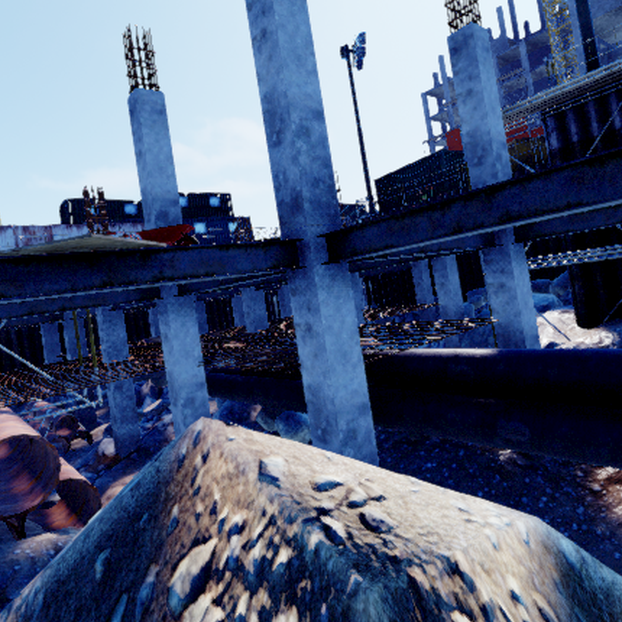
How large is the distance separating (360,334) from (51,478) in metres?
6.56

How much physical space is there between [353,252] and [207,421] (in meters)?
3.84

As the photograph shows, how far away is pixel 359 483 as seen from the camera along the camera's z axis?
77.2 inches

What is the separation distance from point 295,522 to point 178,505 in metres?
0.64

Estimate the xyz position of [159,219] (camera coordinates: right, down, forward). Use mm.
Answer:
(-3197, -1998, 9819)

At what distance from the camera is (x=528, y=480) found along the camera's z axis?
7564 mm

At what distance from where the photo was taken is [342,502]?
1.82 meters

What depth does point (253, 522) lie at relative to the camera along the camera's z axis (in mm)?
1786

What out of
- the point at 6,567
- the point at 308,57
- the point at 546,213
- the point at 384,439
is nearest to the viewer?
the point at 546,213

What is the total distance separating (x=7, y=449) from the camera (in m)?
12.0

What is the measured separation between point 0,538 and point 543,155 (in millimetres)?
23987

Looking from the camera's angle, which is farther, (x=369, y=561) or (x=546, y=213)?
(x=546, y=213)

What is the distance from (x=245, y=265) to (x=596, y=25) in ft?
132

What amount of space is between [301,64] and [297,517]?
5878 mm

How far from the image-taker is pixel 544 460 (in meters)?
7.84

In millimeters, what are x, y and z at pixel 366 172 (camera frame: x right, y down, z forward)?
(3623, -8992, 29014)

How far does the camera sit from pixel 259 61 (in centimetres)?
613

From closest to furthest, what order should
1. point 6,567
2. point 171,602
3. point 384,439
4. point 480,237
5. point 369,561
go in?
point 369,561
point 171,602
point 6,567
point 480,237
point 384,439

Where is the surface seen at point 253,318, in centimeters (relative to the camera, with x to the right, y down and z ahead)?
(-203, 20, 1689)

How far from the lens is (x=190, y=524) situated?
1.99 meters

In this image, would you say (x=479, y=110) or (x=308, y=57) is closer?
(x=308, y=57)

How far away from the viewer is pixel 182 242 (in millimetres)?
7337

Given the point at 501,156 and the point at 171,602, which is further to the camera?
the point at 501,156
